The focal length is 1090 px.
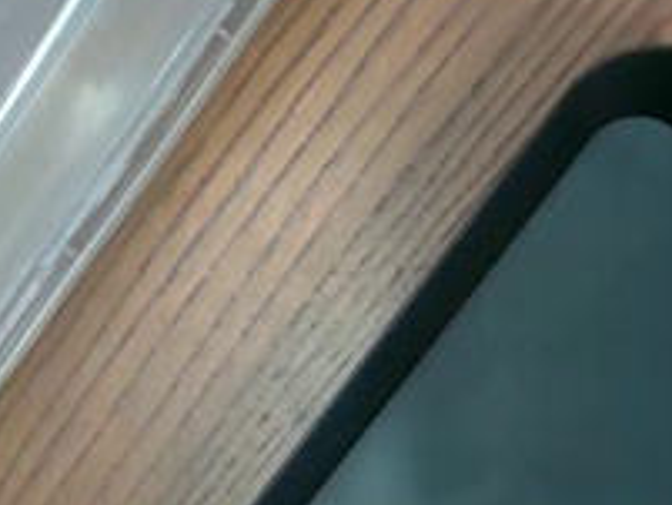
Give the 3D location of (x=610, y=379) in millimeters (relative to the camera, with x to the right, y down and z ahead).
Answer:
(75, 36, 322)

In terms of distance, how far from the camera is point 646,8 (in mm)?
331

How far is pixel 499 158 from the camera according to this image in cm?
33.5

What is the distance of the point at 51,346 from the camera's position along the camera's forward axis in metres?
0.353

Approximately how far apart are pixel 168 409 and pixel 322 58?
0.395 feet

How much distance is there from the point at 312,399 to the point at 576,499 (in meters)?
0.081

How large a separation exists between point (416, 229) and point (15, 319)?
0.436ft

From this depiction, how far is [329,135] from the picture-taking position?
343 mm

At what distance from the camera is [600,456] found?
0.321 m

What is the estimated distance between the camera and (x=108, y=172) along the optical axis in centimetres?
34.6

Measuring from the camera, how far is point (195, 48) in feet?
1.135

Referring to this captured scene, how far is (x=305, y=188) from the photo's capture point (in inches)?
13.50

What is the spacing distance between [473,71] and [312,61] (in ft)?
0.158

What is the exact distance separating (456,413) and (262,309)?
6.7cm

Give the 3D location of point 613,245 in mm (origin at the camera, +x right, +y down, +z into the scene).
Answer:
(76, -1, 324)

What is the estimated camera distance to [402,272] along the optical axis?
336 millimetres

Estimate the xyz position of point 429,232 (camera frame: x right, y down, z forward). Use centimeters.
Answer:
(2.6, -0.6, 33.6)

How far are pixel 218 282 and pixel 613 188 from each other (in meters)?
0.118
